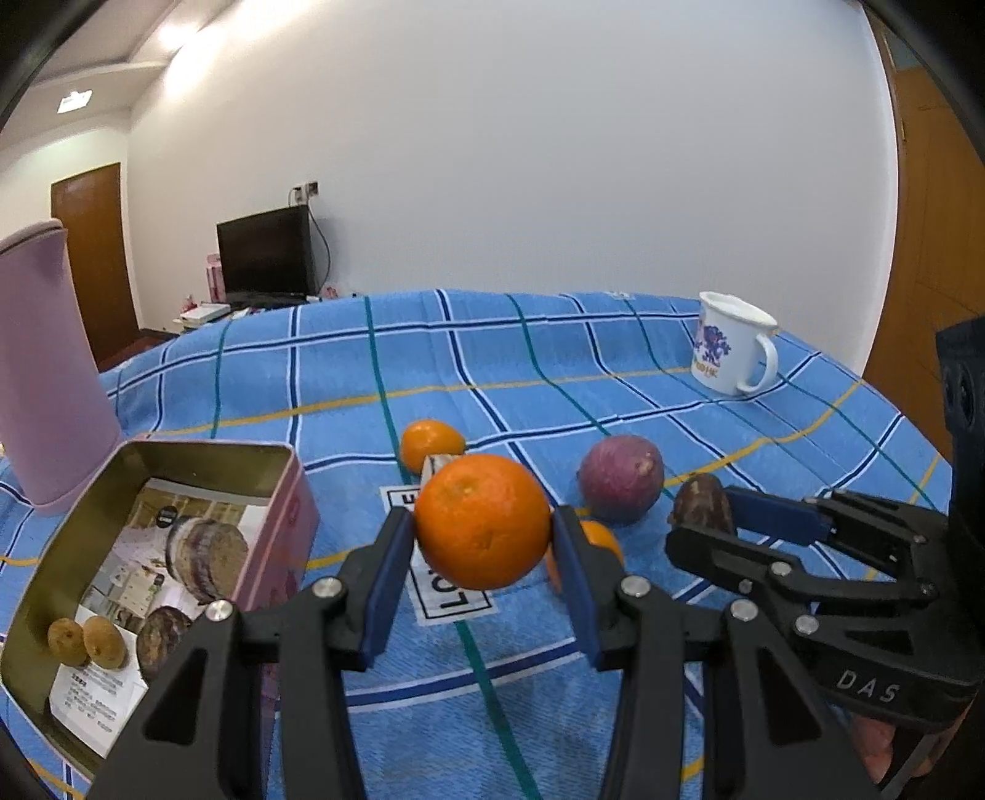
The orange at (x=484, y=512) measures 4.3 cm across.
